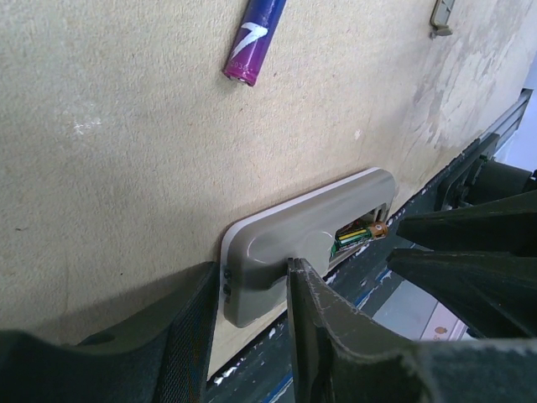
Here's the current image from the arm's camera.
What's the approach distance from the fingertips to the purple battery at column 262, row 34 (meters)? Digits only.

0.030

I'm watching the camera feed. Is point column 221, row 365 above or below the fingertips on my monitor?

below

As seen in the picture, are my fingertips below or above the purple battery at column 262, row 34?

below

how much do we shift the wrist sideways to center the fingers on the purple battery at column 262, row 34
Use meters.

0.004 right

